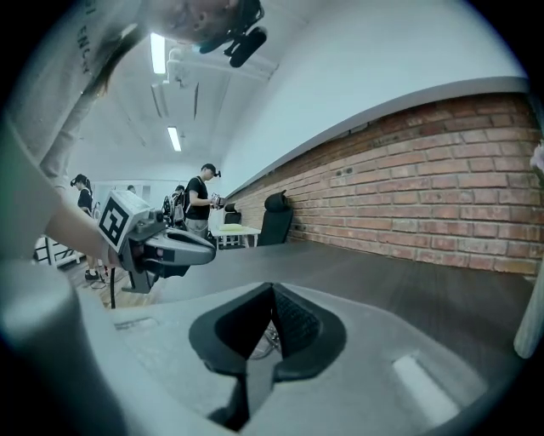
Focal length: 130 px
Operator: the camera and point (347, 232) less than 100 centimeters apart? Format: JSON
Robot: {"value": true}
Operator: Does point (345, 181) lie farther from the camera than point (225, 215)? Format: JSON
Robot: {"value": false}
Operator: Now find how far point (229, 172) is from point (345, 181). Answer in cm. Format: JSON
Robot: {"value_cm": 273.6}
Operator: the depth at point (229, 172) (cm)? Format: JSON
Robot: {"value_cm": 285.2}
